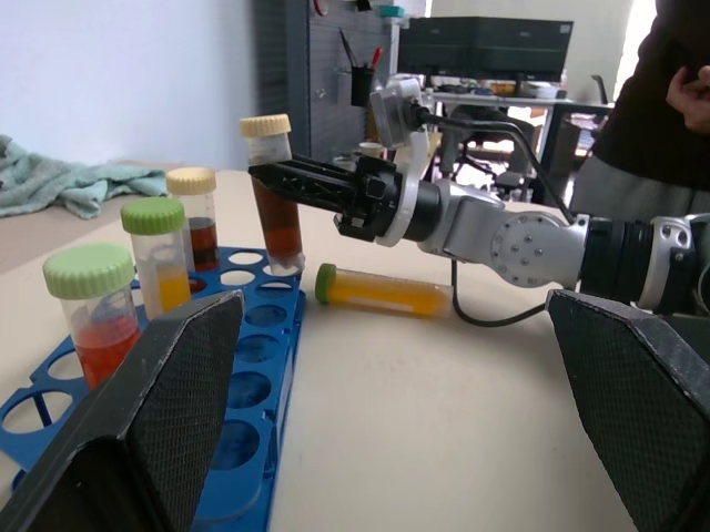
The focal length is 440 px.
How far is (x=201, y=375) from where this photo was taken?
0.077 meters

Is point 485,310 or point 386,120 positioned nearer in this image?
point 386,120

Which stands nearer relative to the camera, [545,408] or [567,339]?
[567,339]

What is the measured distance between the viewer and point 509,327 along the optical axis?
356 mm

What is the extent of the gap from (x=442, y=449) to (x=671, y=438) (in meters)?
0.198

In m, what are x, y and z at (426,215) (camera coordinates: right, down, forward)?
(0.053, -0.040, 0.318)

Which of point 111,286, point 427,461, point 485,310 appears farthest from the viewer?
point 485,310

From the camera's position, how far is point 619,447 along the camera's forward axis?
0.074 metres

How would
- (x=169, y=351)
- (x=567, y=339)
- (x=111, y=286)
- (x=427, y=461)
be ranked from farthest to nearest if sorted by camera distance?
(x=427, y=461), (x=111, y=286), (x=567, y=339), (x=169, y=351)

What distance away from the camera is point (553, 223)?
30.4cm

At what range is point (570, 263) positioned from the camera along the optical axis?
11.83 inches

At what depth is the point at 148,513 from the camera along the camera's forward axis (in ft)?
0.203

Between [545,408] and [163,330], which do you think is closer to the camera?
[163,330]

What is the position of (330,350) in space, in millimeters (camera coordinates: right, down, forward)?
(-18, 60, 322)

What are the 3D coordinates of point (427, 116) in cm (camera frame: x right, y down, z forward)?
(4.9, -10.3, 29.0)

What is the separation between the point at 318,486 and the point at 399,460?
0.152 feet

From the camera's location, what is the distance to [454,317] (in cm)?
36.6

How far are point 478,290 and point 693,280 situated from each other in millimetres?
166

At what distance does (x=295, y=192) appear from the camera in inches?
11.70

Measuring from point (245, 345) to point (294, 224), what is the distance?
0.104 meters

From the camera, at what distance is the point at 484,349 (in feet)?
1.075

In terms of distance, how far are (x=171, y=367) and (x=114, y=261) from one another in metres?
0.146

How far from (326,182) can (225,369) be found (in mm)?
220
